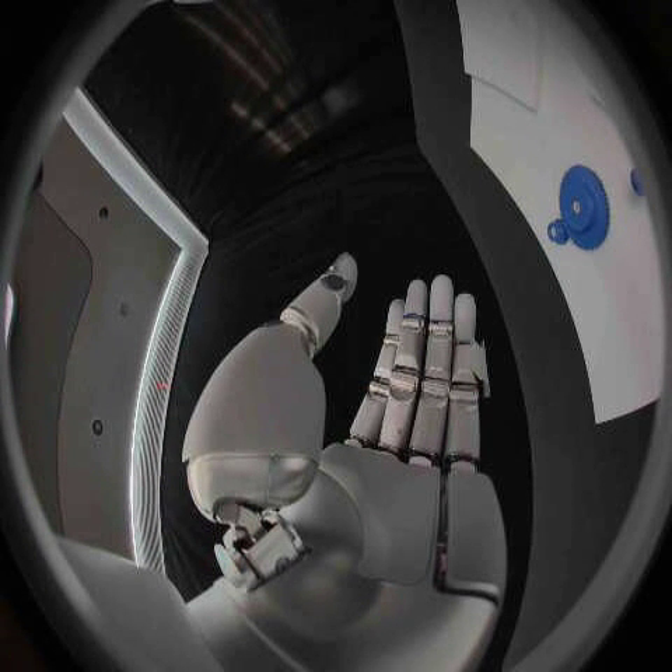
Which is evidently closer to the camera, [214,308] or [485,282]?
[485,282]

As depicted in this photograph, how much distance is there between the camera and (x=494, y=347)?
45.5cm

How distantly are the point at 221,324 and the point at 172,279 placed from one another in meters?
0.663

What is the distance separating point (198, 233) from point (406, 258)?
1547mm

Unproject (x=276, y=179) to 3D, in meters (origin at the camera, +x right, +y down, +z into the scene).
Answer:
(-0.395, -0.797, 1.032)

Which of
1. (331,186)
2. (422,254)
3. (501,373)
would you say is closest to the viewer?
(501,373)

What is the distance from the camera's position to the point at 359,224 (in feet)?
2.449

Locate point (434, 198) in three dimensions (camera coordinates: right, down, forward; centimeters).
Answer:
(38.0, -44.2, 63.6)

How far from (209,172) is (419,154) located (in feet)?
4.067

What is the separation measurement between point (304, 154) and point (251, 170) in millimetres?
347

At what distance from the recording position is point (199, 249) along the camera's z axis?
1242 millimetres

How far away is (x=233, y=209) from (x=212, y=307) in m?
0.606

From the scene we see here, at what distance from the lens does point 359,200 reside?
2.534ft

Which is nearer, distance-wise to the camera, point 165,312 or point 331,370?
point 331,370

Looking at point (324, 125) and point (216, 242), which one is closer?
point (324, 125)

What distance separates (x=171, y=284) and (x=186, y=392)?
66.2 centimetres

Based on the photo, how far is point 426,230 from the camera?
62.7cm

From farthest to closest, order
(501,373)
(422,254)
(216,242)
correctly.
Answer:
(216,242)
(422,254)
(501,373)

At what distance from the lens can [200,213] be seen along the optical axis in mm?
1141

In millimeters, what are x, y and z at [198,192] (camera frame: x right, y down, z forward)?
(-989, -814, 994)

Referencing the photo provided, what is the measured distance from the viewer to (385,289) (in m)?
0.647

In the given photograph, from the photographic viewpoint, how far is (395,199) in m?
0.703

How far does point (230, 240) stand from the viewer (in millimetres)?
1158
